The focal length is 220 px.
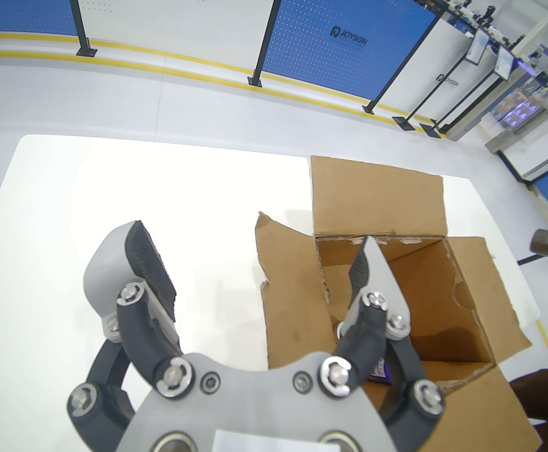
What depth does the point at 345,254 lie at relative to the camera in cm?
42.4

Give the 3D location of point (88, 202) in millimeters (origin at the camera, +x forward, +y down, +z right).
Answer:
(375, -44, -341)

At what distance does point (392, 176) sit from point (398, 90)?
2.97m

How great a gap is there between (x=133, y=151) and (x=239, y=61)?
6.932 ft

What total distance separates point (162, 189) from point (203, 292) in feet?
0.75

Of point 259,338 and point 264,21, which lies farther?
point 264,21

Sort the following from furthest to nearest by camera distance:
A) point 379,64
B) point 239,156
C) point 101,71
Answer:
point 379,64, point 101,71, point 239,156

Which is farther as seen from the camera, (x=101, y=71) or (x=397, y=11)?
(x=397, y=11)

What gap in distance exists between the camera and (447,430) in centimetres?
24.6

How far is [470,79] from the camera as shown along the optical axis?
2521mm

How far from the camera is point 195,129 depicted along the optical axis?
1619 millimetres

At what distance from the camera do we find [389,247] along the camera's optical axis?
421mm

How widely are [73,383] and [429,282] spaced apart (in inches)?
24.73

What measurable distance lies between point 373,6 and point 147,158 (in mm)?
2437

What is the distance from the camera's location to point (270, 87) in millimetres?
2207

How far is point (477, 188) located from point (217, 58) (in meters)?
3.48

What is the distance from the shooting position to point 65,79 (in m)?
1.43

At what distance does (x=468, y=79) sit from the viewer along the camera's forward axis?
251.7cm

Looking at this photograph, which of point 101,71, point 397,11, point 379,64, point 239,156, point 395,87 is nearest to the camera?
point 239,156

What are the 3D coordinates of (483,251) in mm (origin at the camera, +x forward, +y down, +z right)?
(441, 52, 437)

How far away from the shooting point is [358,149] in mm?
2236

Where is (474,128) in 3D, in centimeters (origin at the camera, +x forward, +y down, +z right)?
(392.6, -180.6, 372.6)

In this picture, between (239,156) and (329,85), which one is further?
(329,85)
